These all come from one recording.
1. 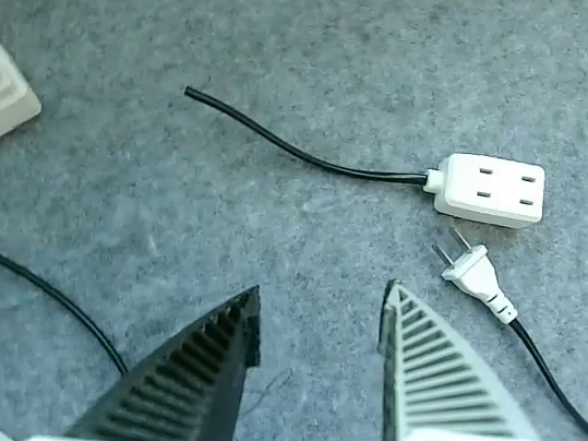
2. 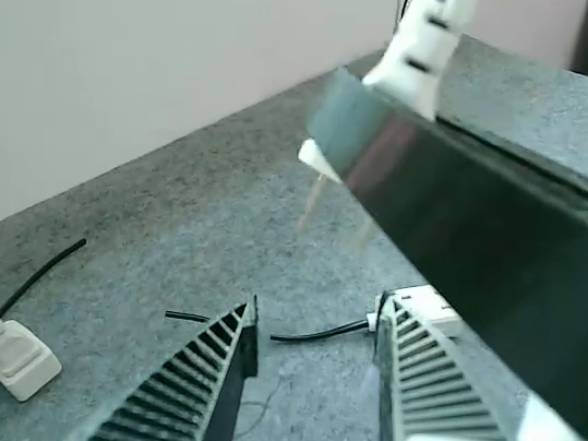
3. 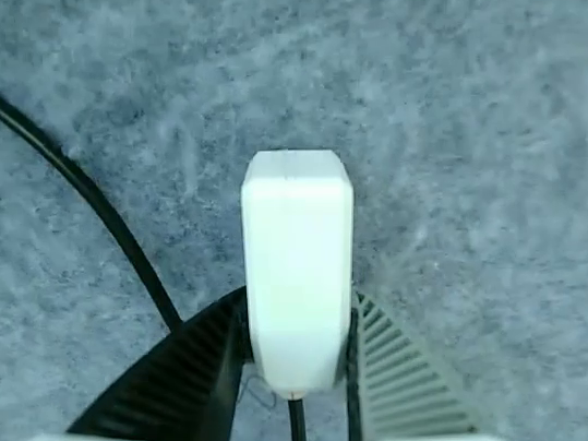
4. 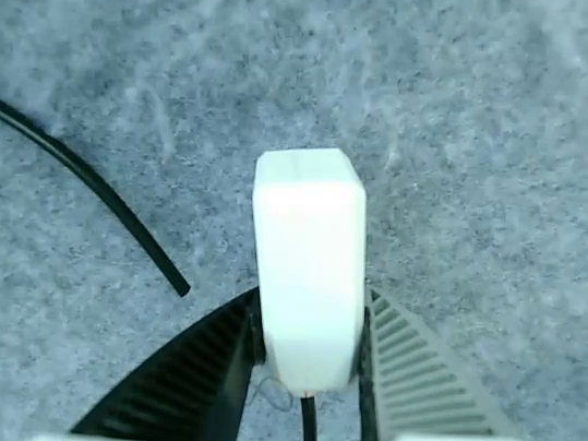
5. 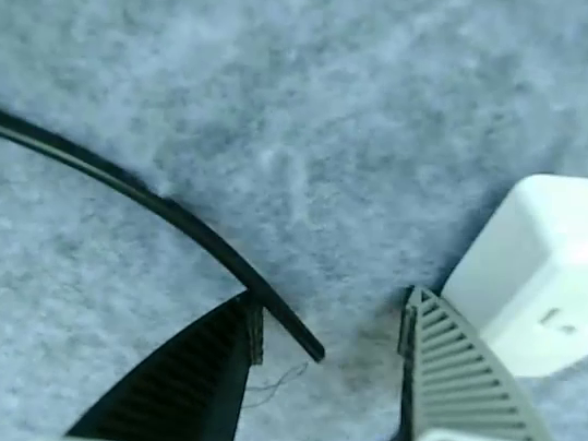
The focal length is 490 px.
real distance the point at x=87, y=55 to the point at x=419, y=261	0.086 m
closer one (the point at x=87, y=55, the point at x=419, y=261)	The point at x=87, y=55
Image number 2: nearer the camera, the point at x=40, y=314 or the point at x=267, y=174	The point at x=40, y=314
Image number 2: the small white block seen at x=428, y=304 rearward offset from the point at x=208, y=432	0.213 m
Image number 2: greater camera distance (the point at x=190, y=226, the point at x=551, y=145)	The point at x=551, y=145
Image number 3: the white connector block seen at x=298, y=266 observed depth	0.102 m
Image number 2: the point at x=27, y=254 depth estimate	0.371 m
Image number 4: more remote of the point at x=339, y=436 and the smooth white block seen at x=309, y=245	The point at x=339, y=436
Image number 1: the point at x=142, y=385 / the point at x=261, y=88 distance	0.187 m
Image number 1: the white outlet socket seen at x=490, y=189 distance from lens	0.238 m
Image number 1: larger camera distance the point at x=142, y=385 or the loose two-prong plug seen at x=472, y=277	The loose two-prong plug seen at x=472, y=277
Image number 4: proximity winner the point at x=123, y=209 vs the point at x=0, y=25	The point at x=0, y=25
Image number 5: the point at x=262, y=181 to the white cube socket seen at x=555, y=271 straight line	0.062 m
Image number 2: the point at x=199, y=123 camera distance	0.516 m
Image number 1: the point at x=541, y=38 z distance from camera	0.282 m
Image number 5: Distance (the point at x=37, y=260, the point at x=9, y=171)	0.026 m
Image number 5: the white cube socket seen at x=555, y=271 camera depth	0.096 m
